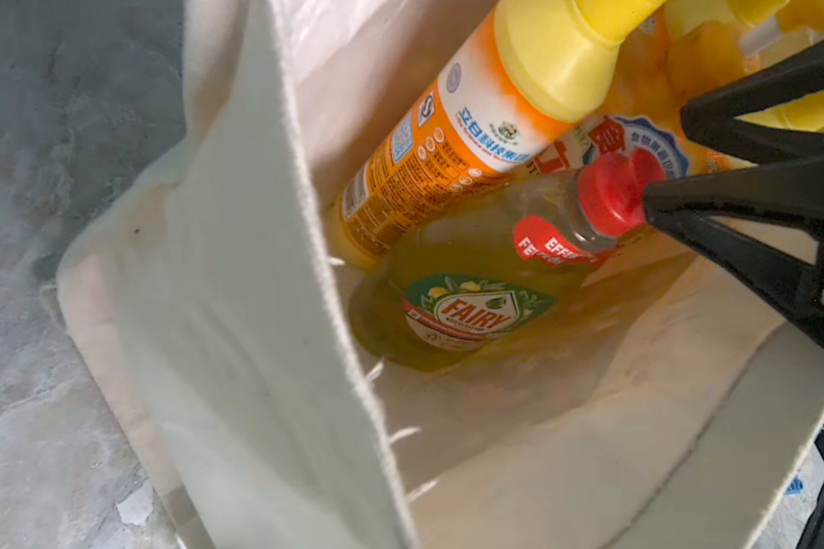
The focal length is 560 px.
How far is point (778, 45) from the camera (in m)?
0.24
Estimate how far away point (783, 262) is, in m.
0.19
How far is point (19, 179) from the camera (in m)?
0.28
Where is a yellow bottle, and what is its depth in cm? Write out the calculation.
Position in the image: (525, 80)
Opposite edges: (453, 57), (553, 139)
Size in pixels = sqrt((553 - 453)**2 + (139 - 57)**2) = 129 px
Real size ~ 5.2 cm
Distance = focal length * real size / size in pixels = 560 * 5.2 / 129 = 22.6 cm
